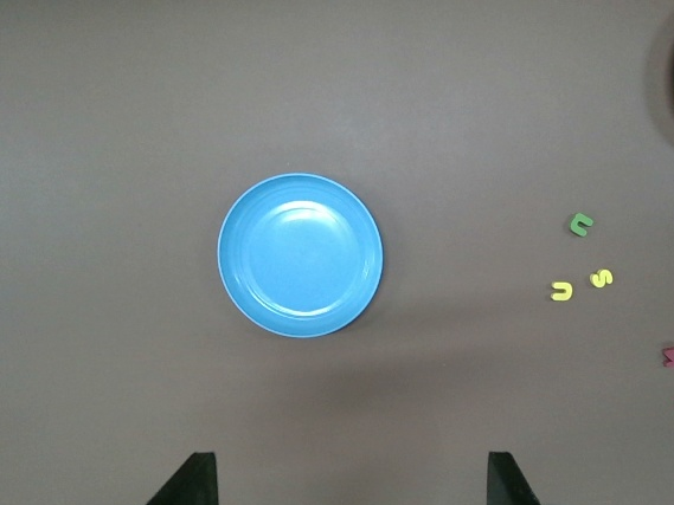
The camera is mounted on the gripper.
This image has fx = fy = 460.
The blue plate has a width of 0.199 metres.
